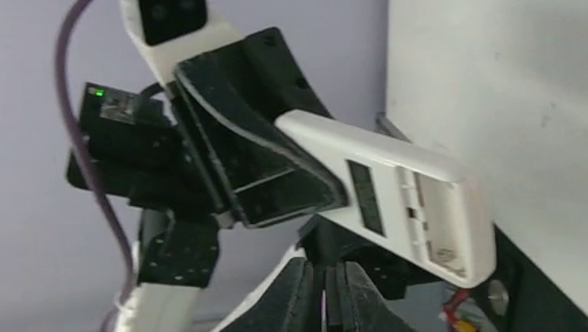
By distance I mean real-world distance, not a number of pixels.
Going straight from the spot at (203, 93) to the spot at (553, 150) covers 24.2 cm.
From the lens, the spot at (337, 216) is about 29.8 cm away.
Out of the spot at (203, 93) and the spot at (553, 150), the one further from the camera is the spot at (553, 150).
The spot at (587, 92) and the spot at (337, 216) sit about 18.5 cm from each other.
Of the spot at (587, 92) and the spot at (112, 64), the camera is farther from the spot at (112, 64).
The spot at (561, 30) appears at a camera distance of 38.1 cm.
